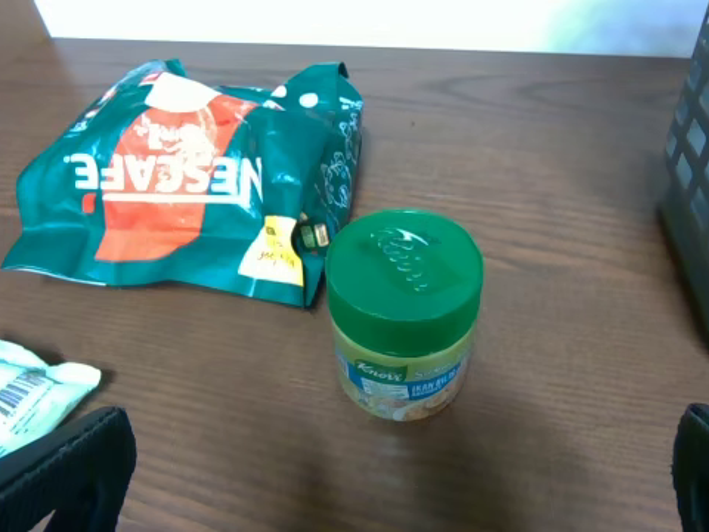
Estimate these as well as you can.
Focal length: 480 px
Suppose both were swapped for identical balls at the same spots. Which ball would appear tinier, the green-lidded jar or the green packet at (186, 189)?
the green packet
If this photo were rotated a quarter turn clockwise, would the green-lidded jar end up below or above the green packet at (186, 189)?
below
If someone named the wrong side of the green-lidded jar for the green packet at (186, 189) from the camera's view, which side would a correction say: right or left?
left
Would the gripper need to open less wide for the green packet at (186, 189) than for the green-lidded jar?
no
